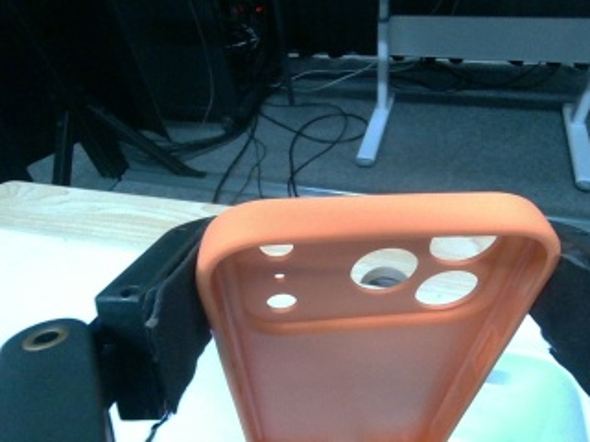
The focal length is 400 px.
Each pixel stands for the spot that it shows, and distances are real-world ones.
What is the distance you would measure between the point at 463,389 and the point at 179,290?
8.9 cm

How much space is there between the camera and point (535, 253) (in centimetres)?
7.5

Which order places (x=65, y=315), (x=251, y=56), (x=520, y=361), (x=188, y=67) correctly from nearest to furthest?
(x=520, y=361)
(x=65, y=315)
(x=188, y=67)
(x=251, y=56)

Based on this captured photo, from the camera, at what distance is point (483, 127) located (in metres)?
1.530

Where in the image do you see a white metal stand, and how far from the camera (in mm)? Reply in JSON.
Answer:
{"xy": [483, 56], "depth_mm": 1412}

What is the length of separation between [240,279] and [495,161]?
152.2 centimetres

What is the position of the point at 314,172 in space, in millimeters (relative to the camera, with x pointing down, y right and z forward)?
(-181, 75, 1488)

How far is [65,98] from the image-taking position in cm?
137.2

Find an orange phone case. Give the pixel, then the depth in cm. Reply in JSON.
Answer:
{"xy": [375, 323], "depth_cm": 9.2}

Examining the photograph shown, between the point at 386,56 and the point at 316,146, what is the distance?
0.433 m

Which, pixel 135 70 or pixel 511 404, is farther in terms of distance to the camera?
pixel 135 70

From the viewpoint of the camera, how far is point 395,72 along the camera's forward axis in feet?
6.297

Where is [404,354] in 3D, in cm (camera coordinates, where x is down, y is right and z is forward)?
(3.4, 2.8, 10.1)

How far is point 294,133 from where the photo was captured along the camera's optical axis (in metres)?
1.673

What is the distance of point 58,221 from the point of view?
514mm

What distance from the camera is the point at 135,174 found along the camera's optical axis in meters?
1.624

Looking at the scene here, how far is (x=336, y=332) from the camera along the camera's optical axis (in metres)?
0.093

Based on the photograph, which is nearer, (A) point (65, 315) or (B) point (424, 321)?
(B) point (424, 321)

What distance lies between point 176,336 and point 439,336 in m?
0.060
